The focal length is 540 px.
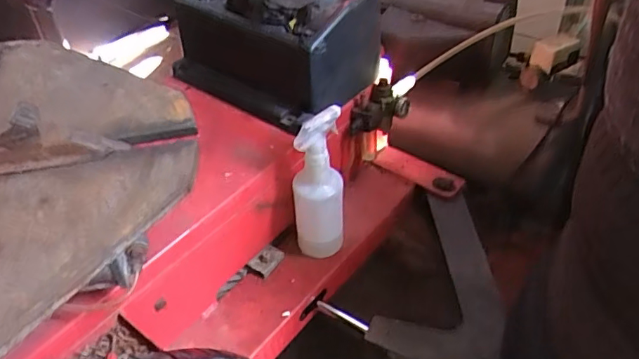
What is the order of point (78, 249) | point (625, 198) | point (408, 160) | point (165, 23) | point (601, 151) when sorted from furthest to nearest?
point (165, 23), point (408, 160), point (601, 151), point (625, 198), point (78, 249)

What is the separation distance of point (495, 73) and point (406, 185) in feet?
1.516

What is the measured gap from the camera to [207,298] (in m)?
0.910

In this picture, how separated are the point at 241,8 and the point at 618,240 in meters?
0.726

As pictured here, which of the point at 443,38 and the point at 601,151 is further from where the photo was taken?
the point at 443,38

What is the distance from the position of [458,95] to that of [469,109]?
0.174ft

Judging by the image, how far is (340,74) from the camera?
100.7cm

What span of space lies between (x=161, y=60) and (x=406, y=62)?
130.0 centimetres

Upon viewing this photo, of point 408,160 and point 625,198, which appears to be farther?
point 408,160

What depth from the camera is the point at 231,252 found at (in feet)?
3.026

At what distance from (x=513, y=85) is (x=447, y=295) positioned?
59.4cm

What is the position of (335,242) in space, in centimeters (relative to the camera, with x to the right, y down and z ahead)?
(2.9, 11.8, 101.0)

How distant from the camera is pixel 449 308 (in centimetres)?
151.7

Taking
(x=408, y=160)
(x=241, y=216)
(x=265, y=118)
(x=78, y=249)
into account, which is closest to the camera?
(x=78, y=249)

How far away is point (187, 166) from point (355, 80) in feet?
1.725

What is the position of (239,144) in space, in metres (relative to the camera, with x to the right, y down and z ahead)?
(-0.141, -0.062, 0.961)

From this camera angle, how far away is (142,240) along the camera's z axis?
68.6 cm

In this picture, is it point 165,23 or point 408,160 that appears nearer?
point 408,160

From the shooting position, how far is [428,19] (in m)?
1.369

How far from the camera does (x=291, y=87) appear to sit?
104.8cm

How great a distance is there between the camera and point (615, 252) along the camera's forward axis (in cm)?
78.4

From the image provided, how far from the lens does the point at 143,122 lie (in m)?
0.733

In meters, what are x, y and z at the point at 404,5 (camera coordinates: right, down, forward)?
(0.217, -0.443, 1.384)
